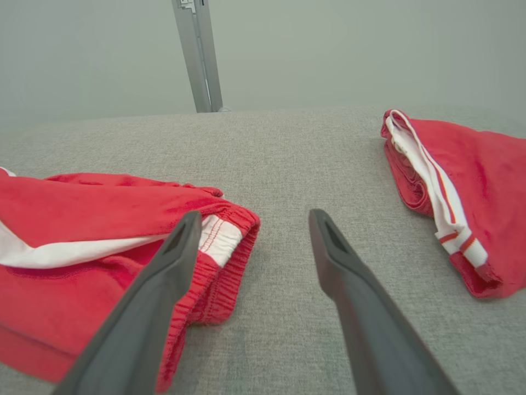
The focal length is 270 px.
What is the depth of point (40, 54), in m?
0.597
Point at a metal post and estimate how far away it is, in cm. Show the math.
Location: (198, 55)
Edges: (184, 57), (215, 52)
Span in the image = sqrt((215 - 184)^2 + (57 - 52)^2) = 31 px
True span: about 7.2 cm
Depth = focal length * true span / span in the image = 270 * 7.2 / 31 = 62.7 cm
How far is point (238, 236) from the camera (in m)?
0.150
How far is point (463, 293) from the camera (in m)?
0.164
